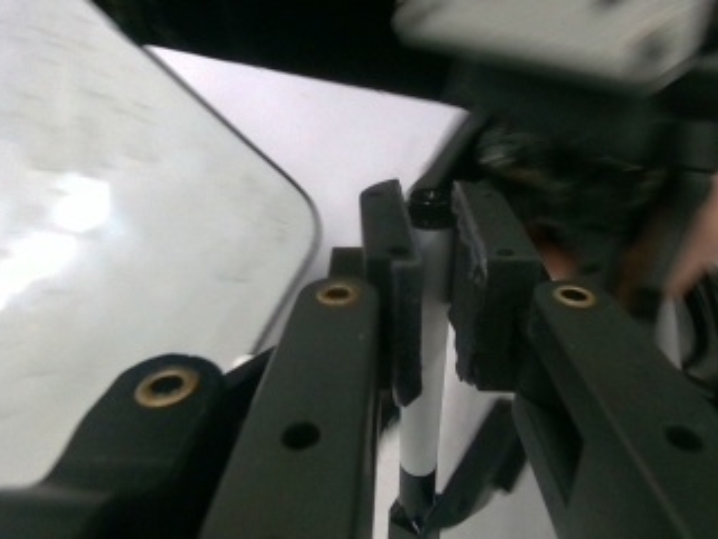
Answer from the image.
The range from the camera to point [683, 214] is 12 centimetres.
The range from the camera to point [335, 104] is 45 centimetres.
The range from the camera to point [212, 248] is 24 centimetres.
